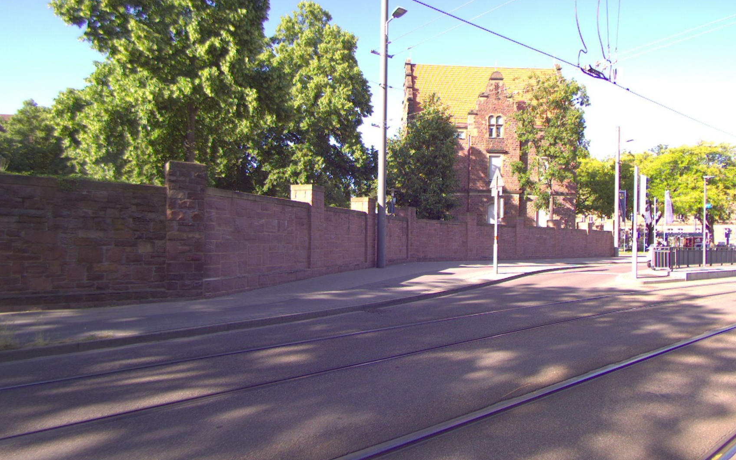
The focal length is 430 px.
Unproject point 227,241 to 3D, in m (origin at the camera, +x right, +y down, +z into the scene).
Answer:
(-3.20, 0.25, 9.95)

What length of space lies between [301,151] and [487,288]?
22.8 metres

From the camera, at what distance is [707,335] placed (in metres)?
6.59

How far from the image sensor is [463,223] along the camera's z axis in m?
24.1

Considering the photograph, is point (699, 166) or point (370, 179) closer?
point (370, 179)

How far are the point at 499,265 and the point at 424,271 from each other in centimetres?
576

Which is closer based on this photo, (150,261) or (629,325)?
(629,325)

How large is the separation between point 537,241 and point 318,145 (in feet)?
58.1

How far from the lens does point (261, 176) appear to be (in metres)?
36.8

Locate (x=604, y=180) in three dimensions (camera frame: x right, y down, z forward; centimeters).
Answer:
(3523, -712, 6227)

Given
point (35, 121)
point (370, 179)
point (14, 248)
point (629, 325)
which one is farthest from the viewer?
point (35, 121)

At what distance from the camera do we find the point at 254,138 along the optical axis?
32033 mm

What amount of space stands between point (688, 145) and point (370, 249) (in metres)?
47.3

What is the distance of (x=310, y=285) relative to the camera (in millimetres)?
10983

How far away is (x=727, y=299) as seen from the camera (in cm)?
1031

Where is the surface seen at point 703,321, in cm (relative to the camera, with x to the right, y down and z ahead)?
(626, 163, 772)

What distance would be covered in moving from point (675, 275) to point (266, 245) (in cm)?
1554

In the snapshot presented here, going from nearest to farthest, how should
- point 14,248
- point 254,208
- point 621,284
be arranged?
point 14,248, point 254,208, point 621,284

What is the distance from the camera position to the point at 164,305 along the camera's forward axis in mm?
8201

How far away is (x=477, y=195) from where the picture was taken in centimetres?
4304

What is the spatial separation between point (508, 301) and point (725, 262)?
62.4 ft

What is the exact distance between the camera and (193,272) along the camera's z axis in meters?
9.17

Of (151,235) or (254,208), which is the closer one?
(151,235)
